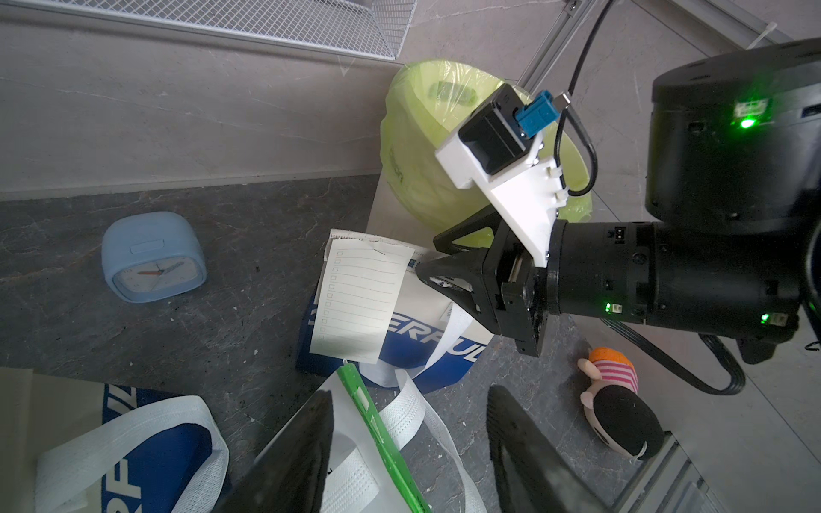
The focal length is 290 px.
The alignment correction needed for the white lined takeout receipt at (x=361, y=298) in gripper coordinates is 1.8 in to the left and 3.0 in down.
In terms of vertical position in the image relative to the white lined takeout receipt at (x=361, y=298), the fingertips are further down.
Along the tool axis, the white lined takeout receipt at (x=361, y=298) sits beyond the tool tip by 6.3 in.
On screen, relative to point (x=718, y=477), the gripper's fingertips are higher.
